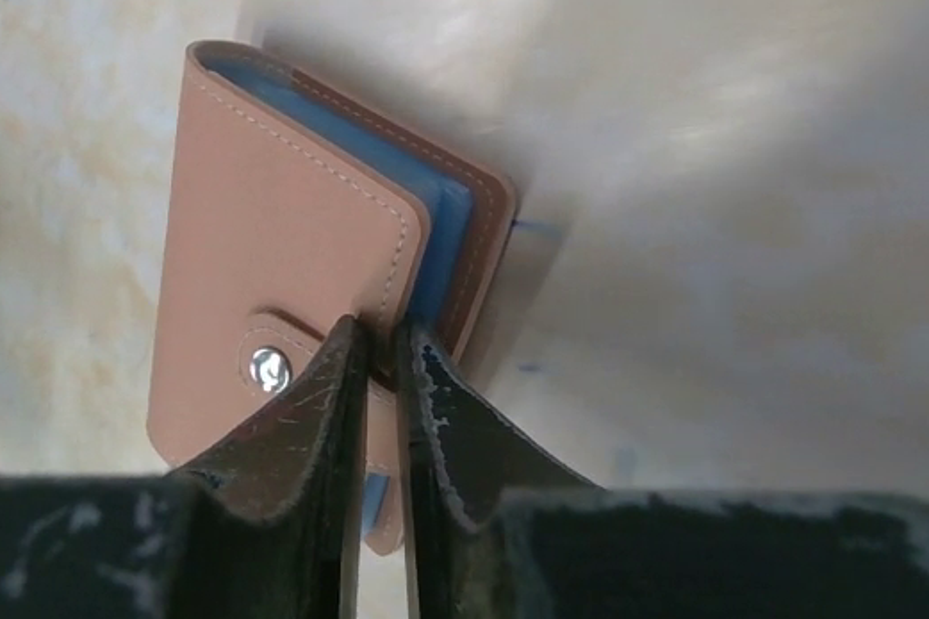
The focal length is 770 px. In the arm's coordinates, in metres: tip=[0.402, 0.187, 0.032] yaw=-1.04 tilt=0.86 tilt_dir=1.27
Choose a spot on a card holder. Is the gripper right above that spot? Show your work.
Card holder: pixel (339, 220)
Going straight down, the gripper lands at: (433, 307)
Error right in the picture ≈ -0.005 m
Error up in the picture ≈ 0.023 m
Picture right, in the arm's axes = (cos(yaw), sin(yaw)) = (cos(-1.04), sin(-1.04)) = (0.506, -0.862)
Picture up, in the arm's axes = (-sin(yaw), cos(yaw)) = (0.862, 0.506)
Move = error right × picture right + error up × picture up = -0.005 × (0.506, -0.862) + 0.023 × (0.862, 0.506) = (0.017, 0.016) m
New position = tip + move = (0.402, 0.187) + (0.017, 0.016) = (0.419, 0.203) m
Distance to move = √(0.017² + 0.016²) = 0.023 m
Lined up (within 0.02 m)? 0.023 ≥ 0.02, so no
